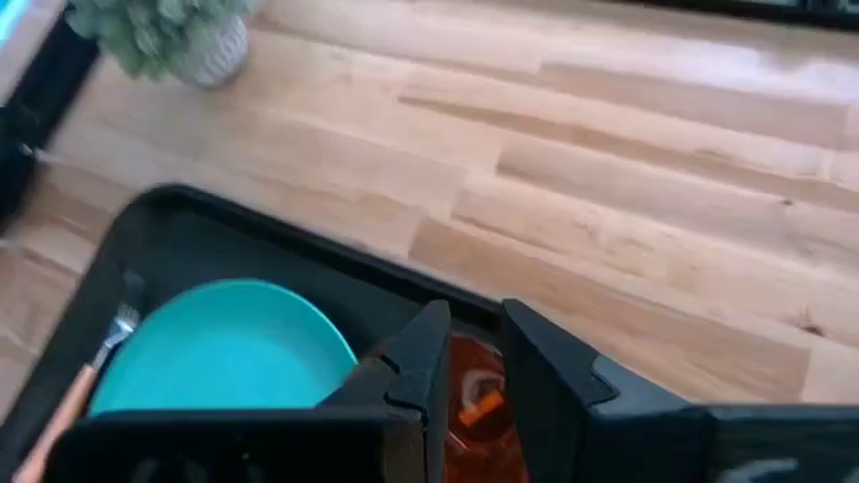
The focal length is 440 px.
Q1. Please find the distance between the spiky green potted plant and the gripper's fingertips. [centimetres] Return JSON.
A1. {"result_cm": 41.1}

